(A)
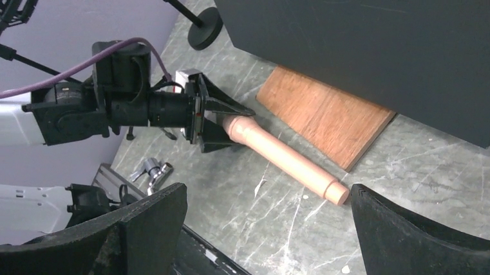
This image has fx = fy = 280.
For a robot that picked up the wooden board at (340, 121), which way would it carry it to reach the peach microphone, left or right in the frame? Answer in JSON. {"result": "left"}
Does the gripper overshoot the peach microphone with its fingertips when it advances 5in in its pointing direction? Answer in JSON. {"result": false}
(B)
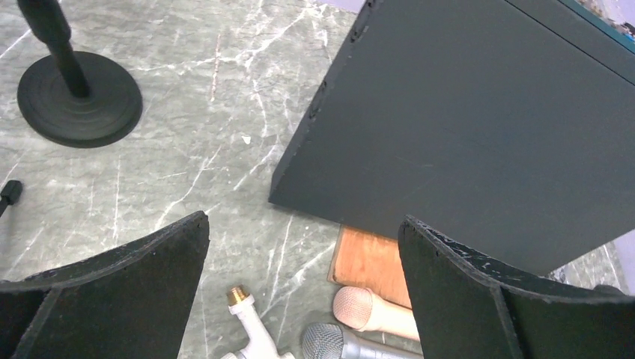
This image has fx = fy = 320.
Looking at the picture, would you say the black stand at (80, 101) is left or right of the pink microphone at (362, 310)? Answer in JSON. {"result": "left"}
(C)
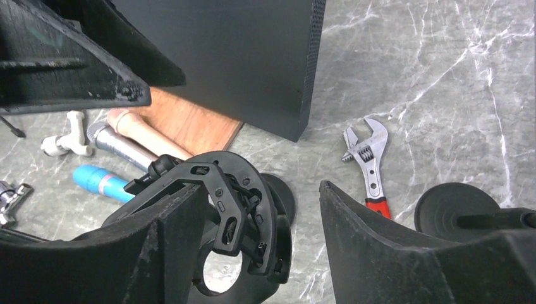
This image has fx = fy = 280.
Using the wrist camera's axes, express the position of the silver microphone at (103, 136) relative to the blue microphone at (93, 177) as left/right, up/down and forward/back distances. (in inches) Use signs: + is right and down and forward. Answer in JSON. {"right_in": 0.2, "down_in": -2.8, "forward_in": 0.7}
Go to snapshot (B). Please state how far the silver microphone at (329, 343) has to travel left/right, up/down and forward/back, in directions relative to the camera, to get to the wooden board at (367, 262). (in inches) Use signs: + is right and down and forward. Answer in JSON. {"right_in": 2.0, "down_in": -2.6, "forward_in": 3.1}
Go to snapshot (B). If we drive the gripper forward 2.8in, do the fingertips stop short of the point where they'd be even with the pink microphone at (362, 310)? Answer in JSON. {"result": false}
